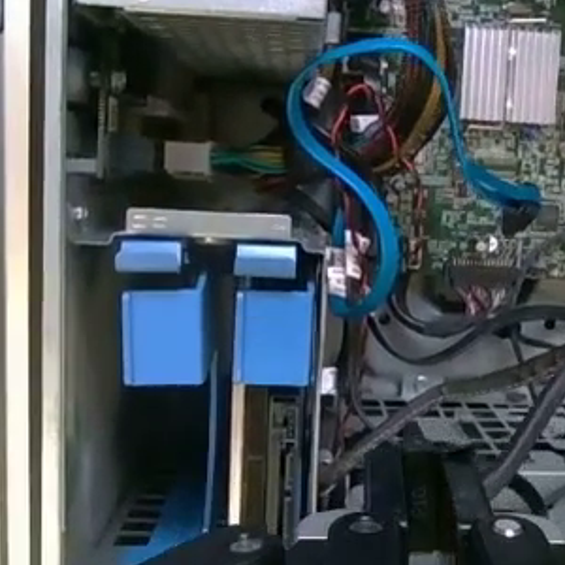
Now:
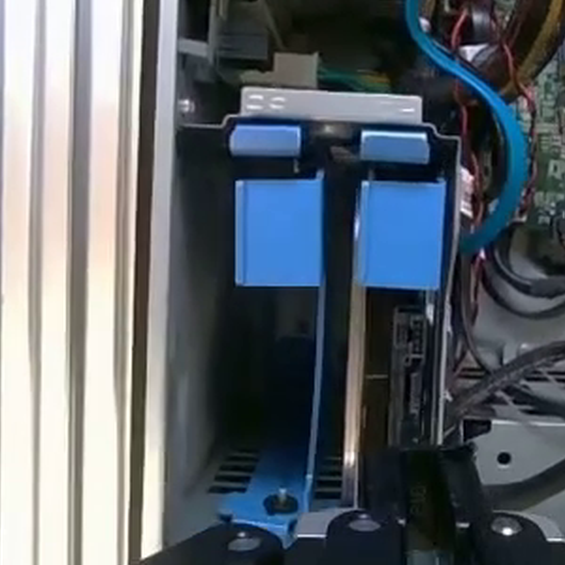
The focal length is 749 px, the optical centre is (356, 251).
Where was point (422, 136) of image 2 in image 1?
[291, 252]
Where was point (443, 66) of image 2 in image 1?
[323, 164]
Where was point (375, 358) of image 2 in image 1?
[254, 442]
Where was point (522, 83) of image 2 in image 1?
[405, 159]
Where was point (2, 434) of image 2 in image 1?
out of view
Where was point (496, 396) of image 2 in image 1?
[383, 440]
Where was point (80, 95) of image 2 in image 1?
out of view
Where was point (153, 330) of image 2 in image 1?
[47, 432]
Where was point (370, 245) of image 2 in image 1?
[245, 348]
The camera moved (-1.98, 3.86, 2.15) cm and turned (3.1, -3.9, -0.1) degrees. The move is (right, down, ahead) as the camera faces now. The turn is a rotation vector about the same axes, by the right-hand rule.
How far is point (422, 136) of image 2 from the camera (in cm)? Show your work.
Match in image 1: (291, 252)
Lens distortion: small
Without the rotation = (291, 252) rotated by (-3.1, 3.9, 0.1) degrees = (342, 292)
Shift in y = 292 − 136 = 156 px
Pixels from centre = 292 − 251 = 41 px
Depth = (focal length × move down − pixels from centre × move ahead) ÷ shift = (749 × 3.86 − 41 × 2.15) ÷ 156 = (2891.14 − 88.15) ÷ 156 = 2802.99 ÷ 156 = 18.0 cm
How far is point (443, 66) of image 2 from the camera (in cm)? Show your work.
Match in image 1: (323, 164)
Lens distortion: small
Without the rotation = (323, 164) rotated by (-3.1, 3.9, 0.1) degrees = (374, 205)
Shift in y = 205 − 66 = 139 px
Pixels from centre = 205 − 251 = -46 px
Depth = (focal length × move down − pixels from centre × move ahead) ÷ shift = (749 × 3.86 − (-46) × 2.15) ÷ 139 = (2891.14 − (-98.9)) ÷ 139 = 2990.04 ÷ 139 = 21.5 cm
